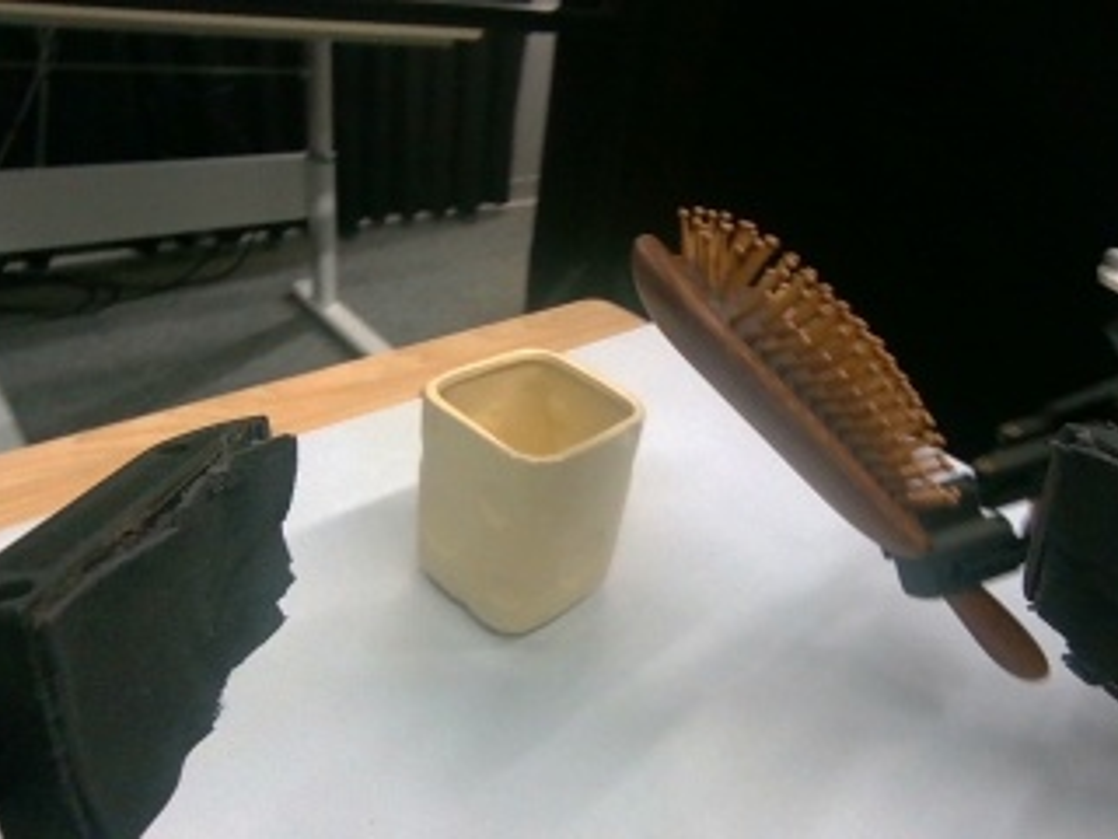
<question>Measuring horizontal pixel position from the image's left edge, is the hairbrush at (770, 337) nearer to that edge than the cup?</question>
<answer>no</answer>
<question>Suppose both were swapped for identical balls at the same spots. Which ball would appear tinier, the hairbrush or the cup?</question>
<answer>the cup</answer>
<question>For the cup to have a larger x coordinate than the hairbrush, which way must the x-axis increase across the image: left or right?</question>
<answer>left</answer>
